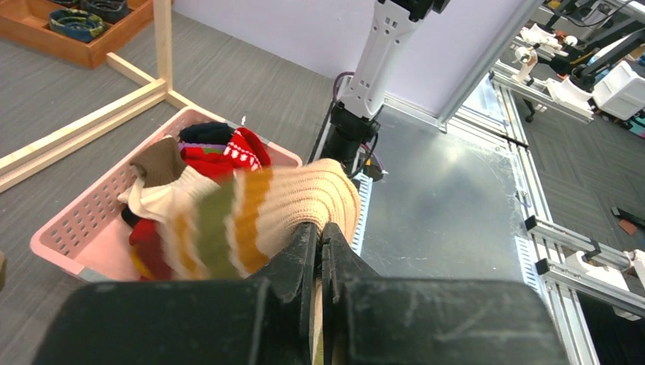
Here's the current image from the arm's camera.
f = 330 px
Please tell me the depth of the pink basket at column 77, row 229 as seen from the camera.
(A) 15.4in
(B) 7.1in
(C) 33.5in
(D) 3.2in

A

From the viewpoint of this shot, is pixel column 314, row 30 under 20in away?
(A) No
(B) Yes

A

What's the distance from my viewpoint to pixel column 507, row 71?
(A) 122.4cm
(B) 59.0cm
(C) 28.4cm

A

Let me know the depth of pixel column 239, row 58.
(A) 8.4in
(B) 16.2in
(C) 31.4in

C

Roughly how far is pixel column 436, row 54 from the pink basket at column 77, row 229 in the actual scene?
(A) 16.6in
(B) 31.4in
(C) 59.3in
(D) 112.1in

B

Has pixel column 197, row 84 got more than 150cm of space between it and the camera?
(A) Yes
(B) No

B

